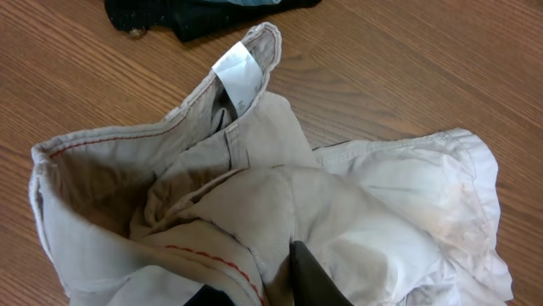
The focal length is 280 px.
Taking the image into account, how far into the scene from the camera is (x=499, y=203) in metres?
0.369

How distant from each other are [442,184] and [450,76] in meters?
0.152

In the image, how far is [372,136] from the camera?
1.182 ft

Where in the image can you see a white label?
[239, 76]

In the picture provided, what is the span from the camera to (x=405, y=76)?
369mm

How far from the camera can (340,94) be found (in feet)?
1.182

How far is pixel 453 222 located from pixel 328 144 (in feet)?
0.591

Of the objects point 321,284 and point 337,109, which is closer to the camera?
point 321,284

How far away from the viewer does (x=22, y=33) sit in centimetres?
33.2

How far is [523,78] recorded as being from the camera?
38.4 cm

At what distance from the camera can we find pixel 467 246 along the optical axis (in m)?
0.335

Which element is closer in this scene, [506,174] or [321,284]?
[321,284]

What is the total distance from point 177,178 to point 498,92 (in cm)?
43.9

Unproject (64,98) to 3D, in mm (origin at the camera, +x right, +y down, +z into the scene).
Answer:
(-254, -68, 331)

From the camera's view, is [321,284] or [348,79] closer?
[321,284]

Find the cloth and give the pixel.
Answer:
[254,195]

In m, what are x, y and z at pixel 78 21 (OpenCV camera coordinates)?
(-0.241, -0.164, 0.338)

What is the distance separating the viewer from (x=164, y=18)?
1.035 ft

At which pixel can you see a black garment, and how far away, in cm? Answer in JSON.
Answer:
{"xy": [195, 17], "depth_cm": 30.6}

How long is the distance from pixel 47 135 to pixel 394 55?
1.476 ft
